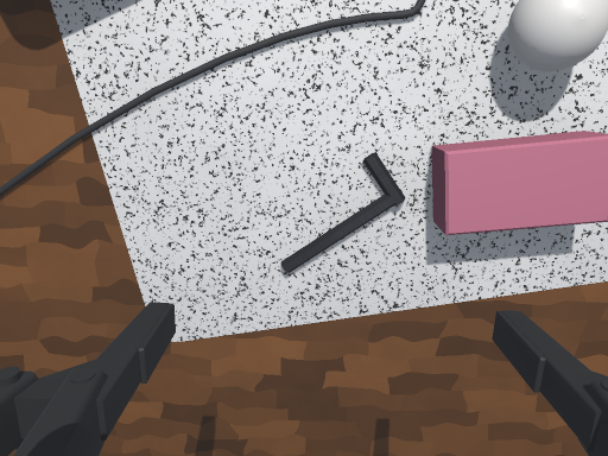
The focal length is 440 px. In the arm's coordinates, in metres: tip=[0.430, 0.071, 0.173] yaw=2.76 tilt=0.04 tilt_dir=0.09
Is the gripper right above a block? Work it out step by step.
Block: pixel (520, 183)
Where the gripper would land: (328, 205)
Offset right in the image ≈ 0.096 m
Offset up in the image ≈ 0.024 m
Image right, in the arm's axes = (cos(yaw), sin(yaw)) = (cos(2.76), sin(2.76)) = (-0.928, 0.372)
Image up, in the arm's axes = (-sin(yaw), cos(yaw)) = (-0.372, -0.928)
Move = offset right · image right + offset up · image up = 0.096 · (-0.928, 0.372) + 0.024 · (-0.372, -0.928) = (-0.098, 0.013) m
Goal = tip + move = (0.430, 0.071) + (-0.098, 0.013) = (0.332, 0.084) m
Length of the move = √((-0.098)² + 0.013²) = 0.099 m
Lined up (within 0.02 m)? 0.099 ≥ 0.02, so no
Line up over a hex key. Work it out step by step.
Hex key: pixel (354, 220)
Where the gripper would land: (328, 205)
Offset right in the image ≈ 0.015 m
Offset up in the image ≈ -0.006 m
Image right, in the arm's axes = (cos(yaw), sin(yaw)) = (cos(2.76), sin(2.76)) = (-0.928, 0.372)
Image up, in the arm's axes = (-sin(yaw), cos(yaw)) = (-0.372, -0.928)
Move = offset right · image right + offset up · image up = 0.015 · (-0.928, 0.372) + (-0.006) · (-0.372, -0.928) = (-0.012, 0.011) m
Goal = tip + move = (0.430, 0.071) + (-0.012, 0.011) = (0.418, 0.082) m
Length of the move = √((-0.012)² + 0.011²) = 0.016 m
Lined up before the move (within 0.02 m)? 0.016 < 0.02, so yes
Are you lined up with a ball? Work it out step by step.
Ball: pixel (556, 31)
Where the gripper would land: (328, 205)
Offset right in the image ≈ 0.096 m
Offset up in the image ≈ 0.094 m
Image right, in the arm's axes = (cos(yaw), sin(yaw)) = (cos(2.76), sin(2.76)) = (-0.928, 0.372)
Image up, in the arm's axes = (-sin(yaw), cos(yaw)) = (-0.372, -0.928)
Move = offset right · image right + offset up · image up = 0.096 · (-0.928, 0.372) + 0.094 · (-0.372, -0.928) = (-0.124, -0.052) m
Goal = tip + move = (0.430, 0.071) + (-0.124, -0.052) = (0.306, 0.019) m
Length of the move = √((-0.124)² + (-0.052)²) = 0.134 m
Lined up (within 0.02 m)? 0.134 ≥ 0.02, so no
